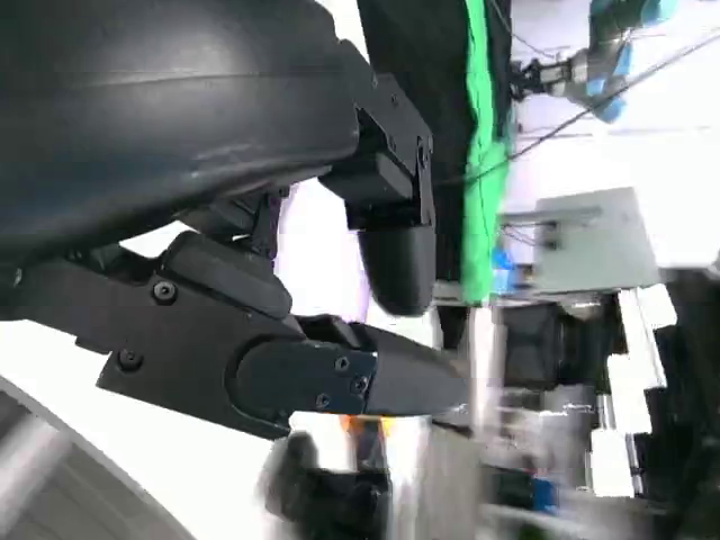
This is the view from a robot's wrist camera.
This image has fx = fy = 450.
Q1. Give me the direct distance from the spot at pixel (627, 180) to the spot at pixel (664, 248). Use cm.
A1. 46 cm

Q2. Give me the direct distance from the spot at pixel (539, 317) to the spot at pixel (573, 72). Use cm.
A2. 105 cm

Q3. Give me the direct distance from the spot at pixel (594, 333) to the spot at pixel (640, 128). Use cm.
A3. 91 cm

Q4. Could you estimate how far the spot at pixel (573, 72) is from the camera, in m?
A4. 1.15 m

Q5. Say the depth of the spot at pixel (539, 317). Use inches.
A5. 74 in

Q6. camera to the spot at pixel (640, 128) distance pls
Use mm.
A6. 1900 mm

